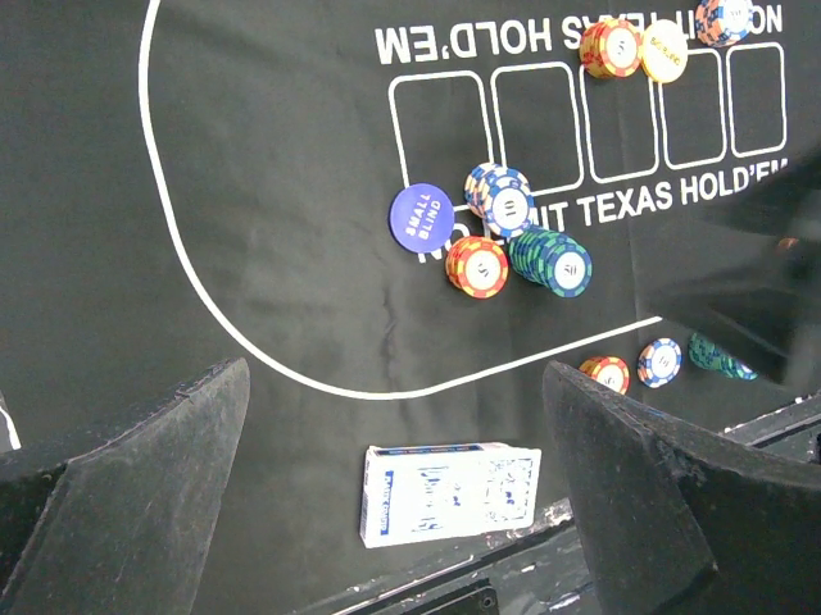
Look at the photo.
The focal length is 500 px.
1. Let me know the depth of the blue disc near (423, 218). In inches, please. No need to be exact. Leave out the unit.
14
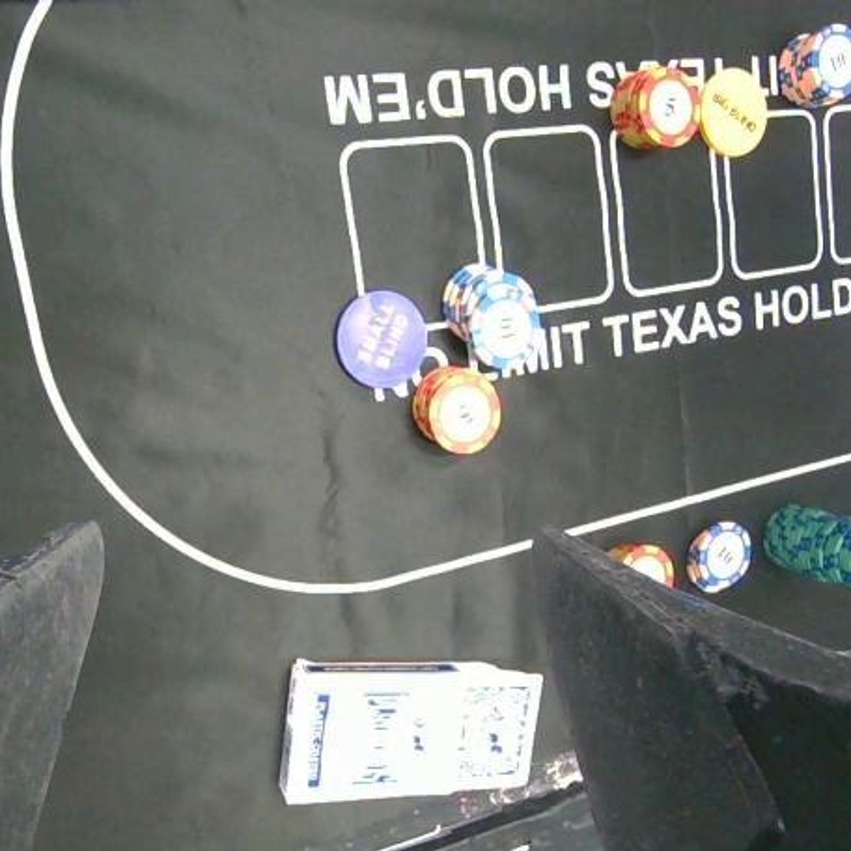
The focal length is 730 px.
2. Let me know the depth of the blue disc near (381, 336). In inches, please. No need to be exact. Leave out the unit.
14
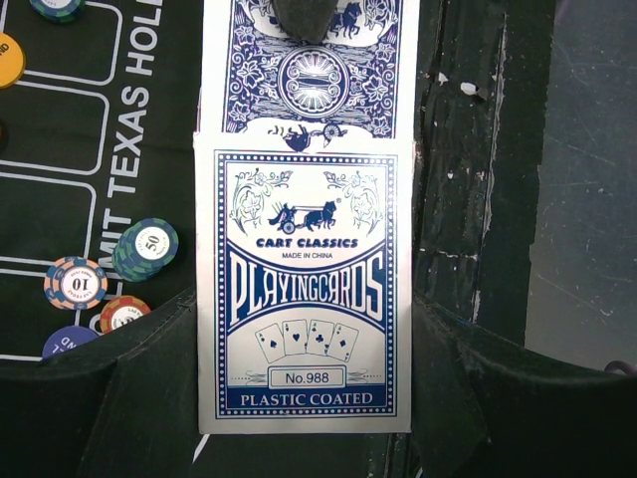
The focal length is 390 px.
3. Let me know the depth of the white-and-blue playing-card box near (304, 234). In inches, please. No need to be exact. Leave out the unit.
4
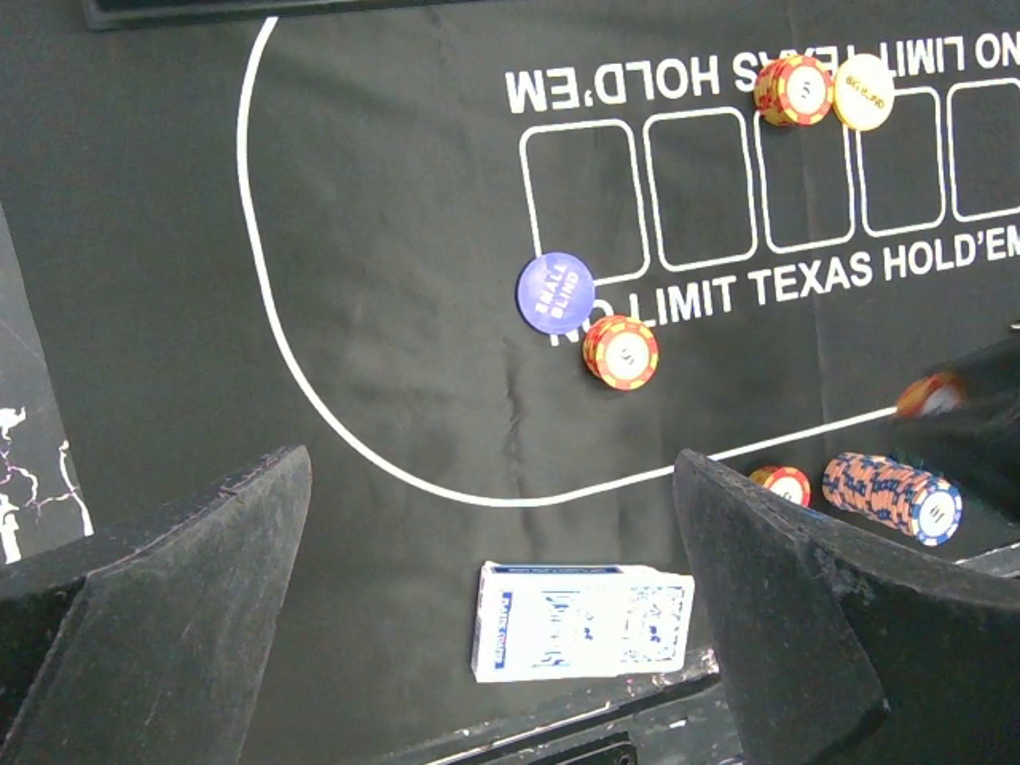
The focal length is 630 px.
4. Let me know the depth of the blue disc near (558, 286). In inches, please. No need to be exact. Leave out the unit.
14
